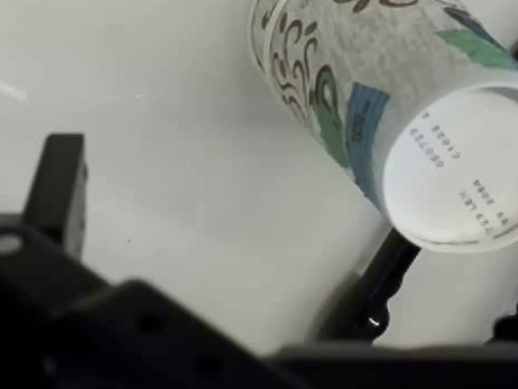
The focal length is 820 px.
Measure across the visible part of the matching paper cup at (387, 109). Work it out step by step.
Real size ≈ 6.7 cm
Endpoints: (332, 159), (481, 24)
Apparent size = sqrt((481 - 332)^2 + (159 - 24)^2) = 201 px
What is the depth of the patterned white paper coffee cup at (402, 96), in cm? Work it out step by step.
Real size ≈ 6.6 cm
Endpoints: (334, 158), (480, 25)
Apparent size = sqrt((480 - 334)^2 + (158 - 25)^2) = 197 px
Depth = focal length * real size / apparent size = 820 * 6.6 / 197 = 27.5 cm
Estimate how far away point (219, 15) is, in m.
0.380
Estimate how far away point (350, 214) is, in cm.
42.6
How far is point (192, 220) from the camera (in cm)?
42.0
